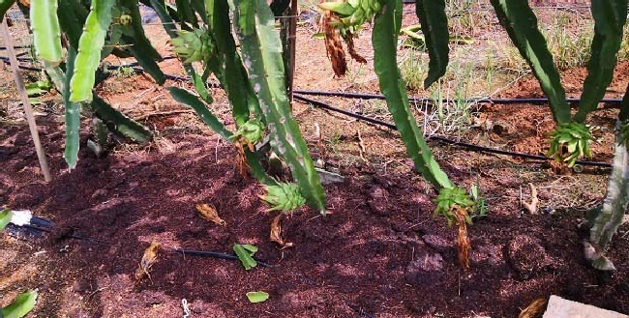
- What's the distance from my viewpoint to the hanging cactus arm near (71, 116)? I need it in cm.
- Looks like 165.9 cm.
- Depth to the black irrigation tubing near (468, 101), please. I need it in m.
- Looks like 2.537 m.
